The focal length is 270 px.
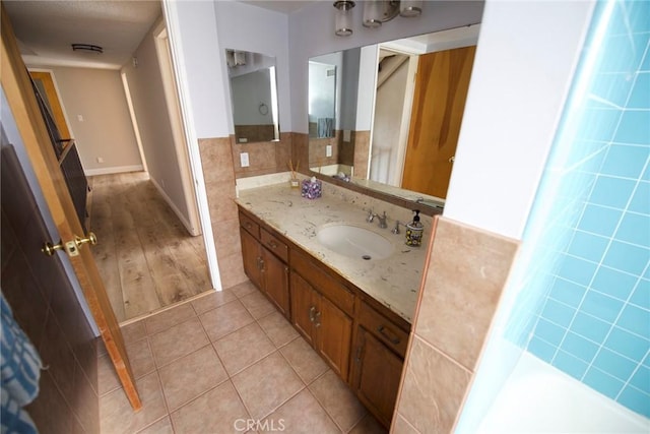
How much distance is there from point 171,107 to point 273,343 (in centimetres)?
245

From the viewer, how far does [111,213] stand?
392 centimetres

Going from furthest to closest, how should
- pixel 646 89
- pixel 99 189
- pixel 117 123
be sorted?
pixel 117 123 > pixel 99 189 > pixel 646 89

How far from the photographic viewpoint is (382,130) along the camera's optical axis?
5.49 ft

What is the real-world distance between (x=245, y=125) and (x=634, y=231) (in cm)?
225

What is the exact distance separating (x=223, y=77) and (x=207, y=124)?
377 mm

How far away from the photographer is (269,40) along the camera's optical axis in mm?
2043

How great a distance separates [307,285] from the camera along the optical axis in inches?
60.7

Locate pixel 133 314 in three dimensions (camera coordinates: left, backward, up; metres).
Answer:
(1.48, -2.08, -0.76)

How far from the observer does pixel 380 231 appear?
161cm

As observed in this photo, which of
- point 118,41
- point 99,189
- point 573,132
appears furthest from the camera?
point 99,189

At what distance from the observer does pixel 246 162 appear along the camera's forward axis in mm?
2186

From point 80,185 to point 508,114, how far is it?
17.0ft

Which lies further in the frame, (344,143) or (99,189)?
(99,189)

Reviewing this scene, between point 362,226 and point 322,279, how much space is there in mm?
461

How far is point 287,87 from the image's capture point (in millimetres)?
2240

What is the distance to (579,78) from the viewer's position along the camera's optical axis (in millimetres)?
410

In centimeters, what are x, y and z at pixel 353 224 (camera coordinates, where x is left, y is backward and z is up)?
(-18, -171, -5)

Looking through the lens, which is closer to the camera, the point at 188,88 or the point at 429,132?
the point at 429,132

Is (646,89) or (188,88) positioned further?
(188,88)

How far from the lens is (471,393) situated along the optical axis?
67 cm

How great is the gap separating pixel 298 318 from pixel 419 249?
917mm

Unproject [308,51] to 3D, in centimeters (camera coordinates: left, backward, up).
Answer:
(12, -198, 122)
